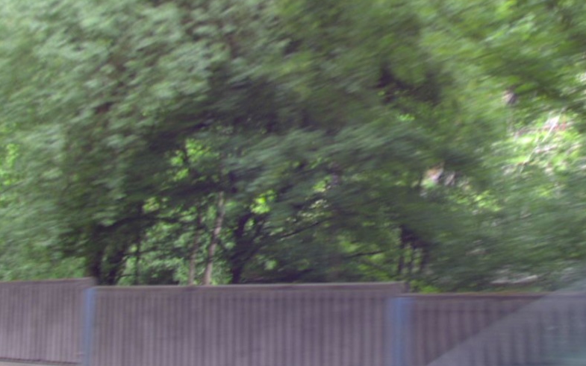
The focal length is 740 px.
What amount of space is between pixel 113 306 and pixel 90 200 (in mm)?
3702

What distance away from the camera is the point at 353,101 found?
10.1 m

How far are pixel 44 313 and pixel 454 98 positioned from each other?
350 inches

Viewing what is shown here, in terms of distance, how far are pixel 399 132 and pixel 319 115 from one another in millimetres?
2053

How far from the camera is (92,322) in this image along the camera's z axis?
8093 millimetres

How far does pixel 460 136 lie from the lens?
967 cm

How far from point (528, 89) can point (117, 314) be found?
230 inches

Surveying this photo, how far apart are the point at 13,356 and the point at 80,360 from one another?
1.34 meters

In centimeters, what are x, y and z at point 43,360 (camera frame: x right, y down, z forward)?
(-293, 203, 859)

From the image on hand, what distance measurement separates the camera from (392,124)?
8.79 meters

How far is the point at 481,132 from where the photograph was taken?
1124cm

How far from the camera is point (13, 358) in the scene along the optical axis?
887 centimetres

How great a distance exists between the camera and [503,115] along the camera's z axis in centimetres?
1190

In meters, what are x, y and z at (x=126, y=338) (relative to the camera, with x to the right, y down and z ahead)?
(-1.74, 1.59, 7.68)

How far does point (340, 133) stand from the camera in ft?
33.9

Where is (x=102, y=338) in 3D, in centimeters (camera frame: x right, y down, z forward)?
(-206, 164, 795)

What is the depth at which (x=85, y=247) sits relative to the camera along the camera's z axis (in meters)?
13.5
